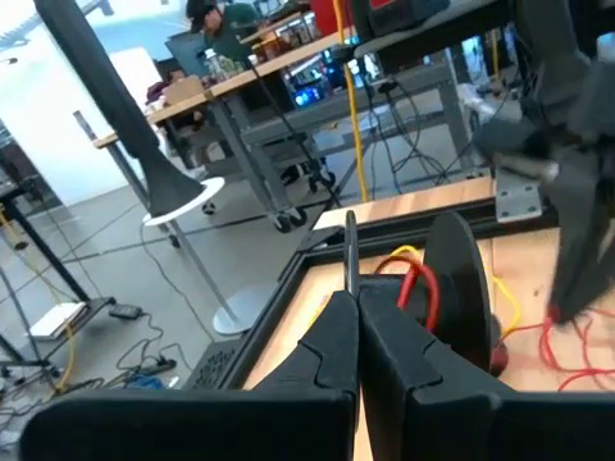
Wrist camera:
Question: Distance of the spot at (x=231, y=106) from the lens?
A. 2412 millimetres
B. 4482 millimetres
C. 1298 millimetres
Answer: A. 2412 millimetres

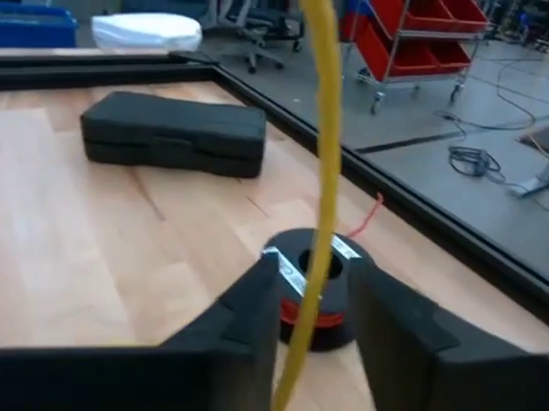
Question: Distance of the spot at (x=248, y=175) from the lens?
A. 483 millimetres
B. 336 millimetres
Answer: B. 336 millimetres

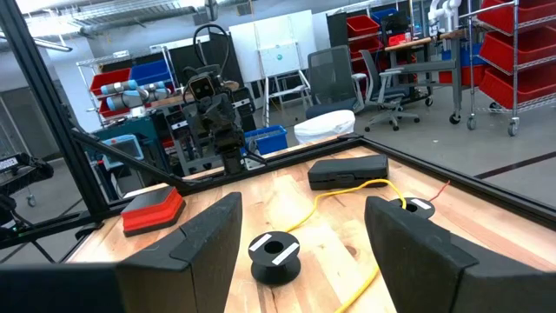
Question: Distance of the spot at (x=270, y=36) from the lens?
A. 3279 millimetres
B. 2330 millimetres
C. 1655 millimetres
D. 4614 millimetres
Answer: D. 4614 millimetres

